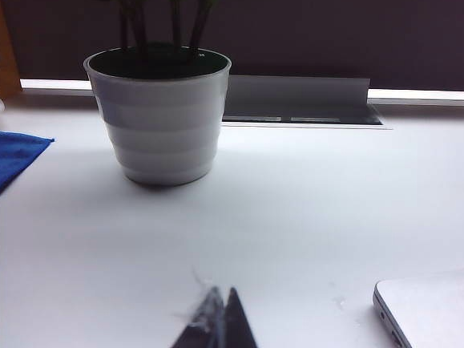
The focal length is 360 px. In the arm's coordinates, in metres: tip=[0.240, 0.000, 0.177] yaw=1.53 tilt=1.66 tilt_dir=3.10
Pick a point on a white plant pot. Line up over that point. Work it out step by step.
White plant pot: at (158, 115)
Where the gripper would land: below the image
Error right in the image ≈ -0.095 m
Error up in the image ≈ 0.289 m
Image right, in the arm's axes = (cos(yaw), sin(yaw)) = (cos(1.53), sin(1.53)) = (0.041, 0.999)
Image up, in the arm's axes = (-sin(yaw), cos(yaw)) = (-0.999, 0.041)
Move = error right × image right + error up × image up = -0.095 × (0.041, 0.999) + 0.289 × (-0.999, 0.041) = (-0.293, -0.083) m
New position = tip + move = (0.240, 0.000) + (-0.293, -0.083) = (-0.053, -0.083) m
Distance to move = √((-0.293)² + (-0.083)²) = 0.305 m
Lined up before the move (within 0.02 m)? 0.305 ≥ 0.02, so no
